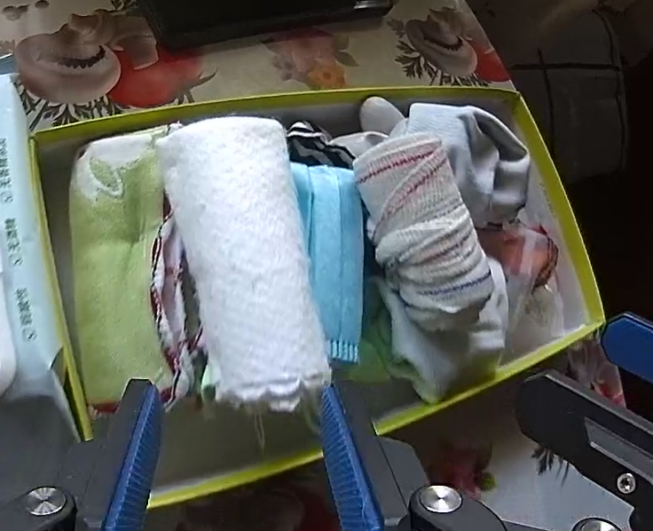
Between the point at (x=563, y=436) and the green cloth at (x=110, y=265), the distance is 0.163 metres.
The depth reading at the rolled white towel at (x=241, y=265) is 0.172 metres.
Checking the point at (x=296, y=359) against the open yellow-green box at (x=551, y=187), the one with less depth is the point at (x=296, y=359).
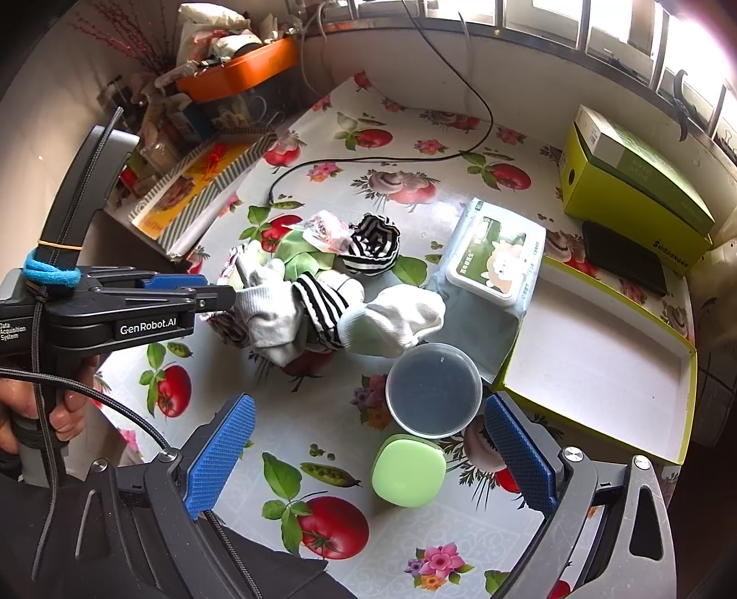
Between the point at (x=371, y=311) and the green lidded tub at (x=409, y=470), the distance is 0.118 metres.
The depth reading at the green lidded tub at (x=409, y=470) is 0.169 metres.
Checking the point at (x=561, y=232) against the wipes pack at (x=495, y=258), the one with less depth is the wipes pack at (x=495, y=258).
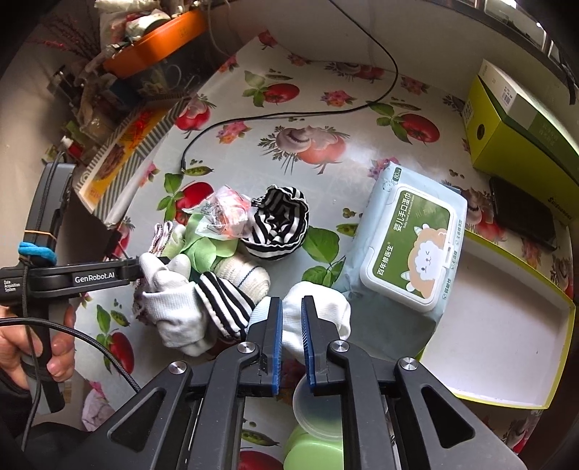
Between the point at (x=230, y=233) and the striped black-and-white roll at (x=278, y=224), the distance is 0.048 metres.
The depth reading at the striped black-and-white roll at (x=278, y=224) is 0.212 metres.
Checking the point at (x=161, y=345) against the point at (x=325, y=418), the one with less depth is the point at (x=325, y=418).
